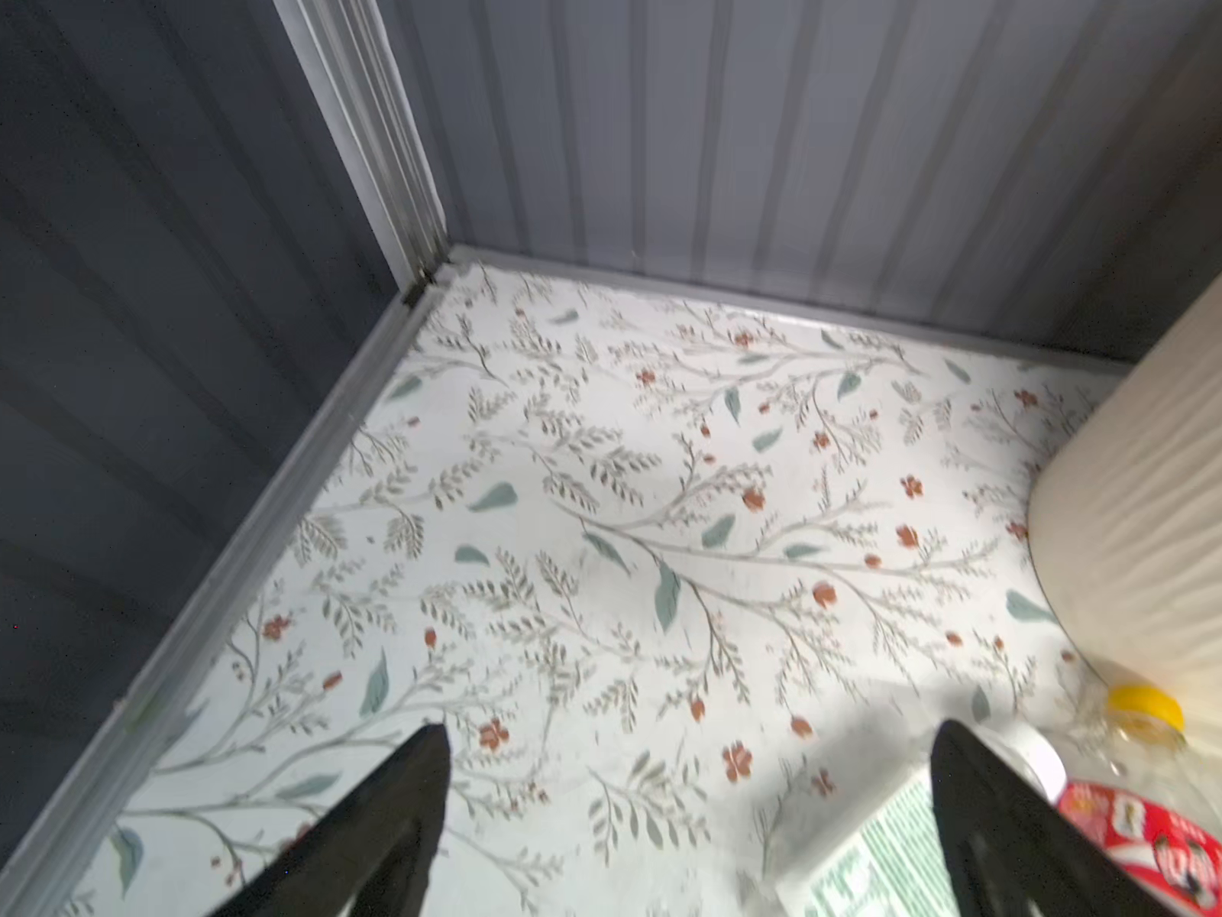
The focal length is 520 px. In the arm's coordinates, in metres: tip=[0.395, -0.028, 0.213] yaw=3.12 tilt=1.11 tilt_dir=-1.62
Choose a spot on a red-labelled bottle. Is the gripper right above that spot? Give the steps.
Red-labelled bottle: pixel (1142, 842)
Where the gripper would land: (658, 830)
Gap right in the picture ≈ 0.201 m
Gap up in the picture ≈ -0.009 m
Picture right, in the arm's axes = (cos(yaw), sin(yaw)) = (cos(3.12), sin(3.12)) = (-1.000, 0.022)
Picture up, in the arm's axes = (-sin(yaw), cos(yaw)) = (-0.022, -1.000)
Move = gap right · picture right + gap up · picture up = 0.201 · (-1.000, 0.022) + (-0.009) · (-0.022, -1.000) = (-0.201, 0.013) m
New position = tip + move = (0.395, -0.028) + (-0.201, 0.013) = (0.194, -0.015) m
Distance to move = √((-0.201)² + 0.013²) = 0.201 m
Lined up (within 0.02 m)? 0.201 ≥ 0.02, so no
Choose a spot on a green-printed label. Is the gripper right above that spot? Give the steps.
Green-printed label: pixel (868, 865)
Where the gripper would land: (658, 830)
Gap right in the picture ≈ 0.088 m
Gap up in the picture ≈ -0.014 m
Picture right, in the arm's axes = (cos(yaw), sin(yaw)) = (cos(3.12), sin(3.12)) = (-1.000, 0.022)
Picture up, in the arm's axes = (-sin(yaw), cos(yaw)) = (-0.022, -1.000)
Move = gap right · picture right + gap up · picture up = 0.088 · (-1.000, 0.022) + (-0.014) · (-0.022, -1.000) = (-0.088, 0.016) m
New position = tip + move = (0.395, -0.028) + (-0.088, 0.016) = (0.307, -0.012) m
Distance to move = √((-0.088)² + 0.016²) = 0.089 m
Lined up (within 0.02 m)? 0.089 ≥ 0.02, so no
